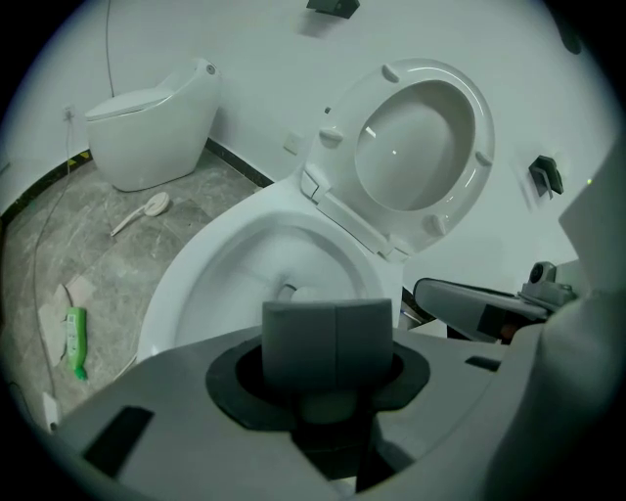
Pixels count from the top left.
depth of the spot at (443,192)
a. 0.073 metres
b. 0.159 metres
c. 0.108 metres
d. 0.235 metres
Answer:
d.
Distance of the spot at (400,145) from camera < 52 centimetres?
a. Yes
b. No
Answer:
a.
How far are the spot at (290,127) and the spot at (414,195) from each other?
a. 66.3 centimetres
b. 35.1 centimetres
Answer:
a.
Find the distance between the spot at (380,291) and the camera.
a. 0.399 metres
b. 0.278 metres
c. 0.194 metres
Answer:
b.
